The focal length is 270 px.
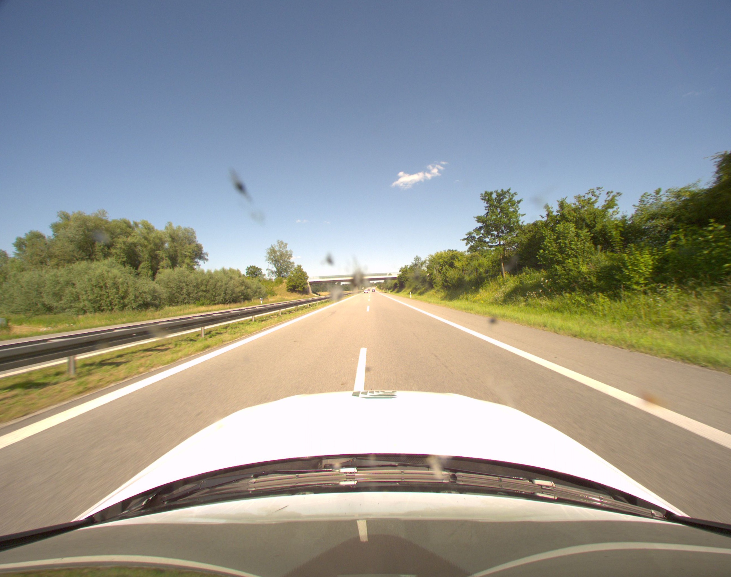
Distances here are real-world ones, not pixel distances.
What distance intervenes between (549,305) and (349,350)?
1356 centimetres

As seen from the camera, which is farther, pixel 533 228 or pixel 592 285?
pixel 533 228

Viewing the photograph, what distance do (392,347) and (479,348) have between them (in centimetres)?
212

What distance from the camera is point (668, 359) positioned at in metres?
5.42

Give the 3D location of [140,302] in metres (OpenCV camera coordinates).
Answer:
(-33.38, 2.17, 39.64)

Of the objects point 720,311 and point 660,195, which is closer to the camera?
point 720,311

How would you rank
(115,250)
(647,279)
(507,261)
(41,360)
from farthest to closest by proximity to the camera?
1. (115,250)
2. (507,261)
3. (647,279)
4. (41,360)

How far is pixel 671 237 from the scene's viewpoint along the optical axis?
10.4 meters

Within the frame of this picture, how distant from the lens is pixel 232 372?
5112mm

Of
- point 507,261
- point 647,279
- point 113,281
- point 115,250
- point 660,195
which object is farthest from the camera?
point 115,250

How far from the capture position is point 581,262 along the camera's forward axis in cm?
1458

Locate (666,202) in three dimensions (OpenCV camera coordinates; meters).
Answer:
(13.59, -3.81, 12.55)

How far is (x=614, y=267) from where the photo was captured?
12.9 m

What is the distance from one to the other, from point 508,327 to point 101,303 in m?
50.0

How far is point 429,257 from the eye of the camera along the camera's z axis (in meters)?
51.2

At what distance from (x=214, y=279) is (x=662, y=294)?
6210cm

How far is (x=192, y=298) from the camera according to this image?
52.3 meters

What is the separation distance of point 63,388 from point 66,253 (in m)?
81.4

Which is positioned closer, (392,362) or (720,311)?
(392,362)

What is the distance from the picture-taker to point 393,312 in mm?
17901

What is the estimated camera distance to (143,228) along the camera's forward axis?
74.0 meters

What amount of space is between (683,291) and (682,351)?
6.35 m

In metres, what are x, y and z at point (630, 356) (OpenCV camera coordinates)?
(5.40, 1.43, 5.68)
